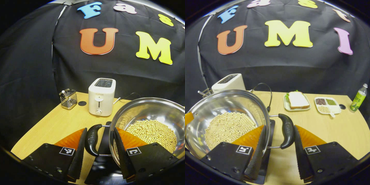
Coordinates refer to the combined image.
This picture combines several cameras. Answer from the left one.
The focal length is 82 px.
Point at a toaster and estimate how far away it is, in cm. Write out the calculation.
Position in the image: (101, 96)
Opposite edges: (88, 95), (114, 98)
Size in pixels = sqrt((114 - 88)^2 + (98 - 95)^2) = 26 px
True size ≈ 11.9 cm
Distance from the camera = focal length * true size / size in pixels = 82 * 11.9 / 26 = 37.5 cm
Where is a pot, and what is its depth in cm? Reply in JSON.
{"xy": [157, 120], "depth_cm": 21.6}
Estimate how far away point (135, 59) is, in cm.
58.6
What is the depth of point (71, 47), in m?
0.590
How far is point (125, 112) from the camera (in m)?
0.196
